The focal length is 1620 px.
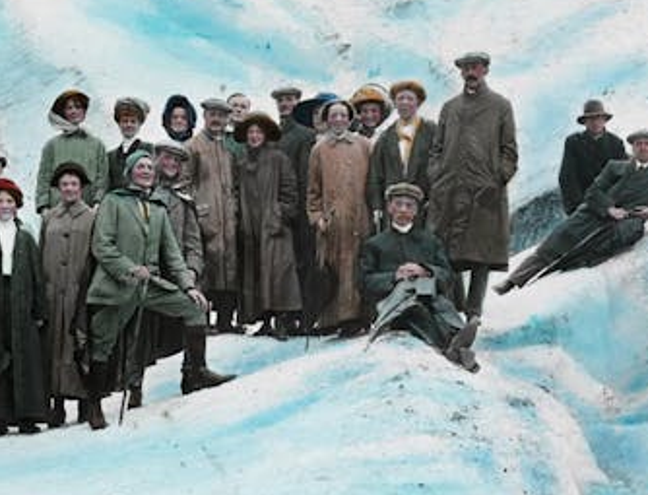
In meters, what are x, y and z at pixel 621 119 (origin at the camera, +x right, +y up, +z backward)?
(2.03, 0.87, -11.05)

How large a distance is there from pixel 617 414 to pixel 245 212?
2480mm

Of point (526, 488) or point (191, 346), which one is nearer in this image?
point (526, 488)

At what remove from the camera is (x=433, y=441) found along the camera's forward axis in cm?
736

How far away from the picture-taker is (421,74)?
40.0 ft

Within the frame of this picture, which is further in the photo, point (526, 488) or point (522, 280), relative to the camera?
point (522, 280)

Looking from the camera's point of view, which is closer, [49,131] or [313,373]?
[313,373]

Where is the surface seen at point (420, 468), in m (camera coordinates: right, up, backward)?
(0.43, -0.98, -7.24)

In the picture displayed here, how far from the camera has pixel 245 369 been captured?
8967 millimetres

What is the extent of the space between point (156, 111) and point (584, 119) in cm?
386

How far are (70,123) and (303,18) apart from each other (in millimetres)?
3649

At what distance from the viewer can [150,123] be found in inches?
491

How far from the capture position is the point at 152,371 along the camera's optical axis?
9.61 meters

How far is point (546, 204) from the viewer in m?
10.7

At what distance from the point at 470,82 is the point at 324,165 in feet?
3.15

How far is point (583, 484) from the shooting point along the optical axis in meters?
7.98

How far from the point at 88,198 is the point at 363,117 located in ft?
5.78

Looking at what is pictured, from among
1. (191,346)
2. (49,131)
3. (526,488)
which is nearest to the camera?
(526,488)

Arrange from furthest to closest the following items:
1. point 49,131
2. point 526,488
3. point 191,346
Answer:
point 49,131 → point 191,346 → point 526,488

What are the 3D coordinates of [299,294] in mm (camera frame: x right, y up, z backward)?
(-140, -269, -9421)

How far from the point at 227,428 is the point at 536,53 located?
4989mm

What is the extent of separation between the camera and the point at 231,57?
494 inches

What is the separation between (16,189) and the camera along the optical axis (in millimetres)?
8710
